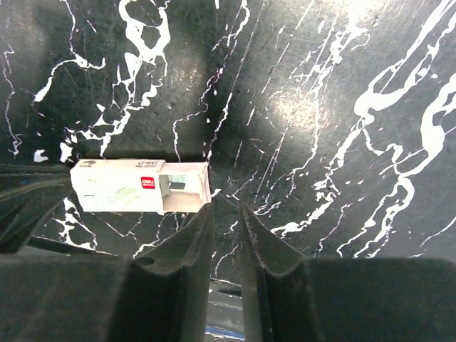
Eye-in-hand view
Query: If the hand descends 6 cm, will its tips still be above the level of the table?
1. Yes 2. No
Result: 2
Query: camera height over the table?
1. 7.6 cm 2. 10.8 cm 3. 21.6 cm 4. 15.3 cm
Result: 4
